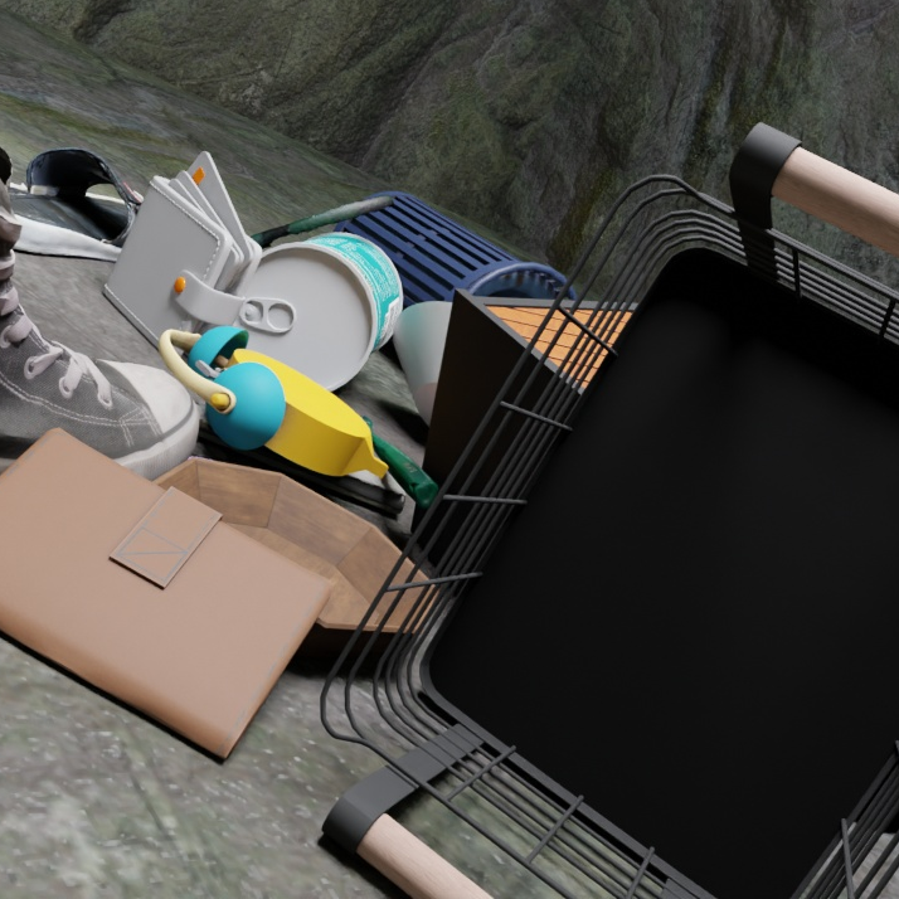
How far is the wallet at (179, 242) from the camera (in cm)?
73.5
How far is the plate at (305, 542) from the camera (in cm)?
48.5
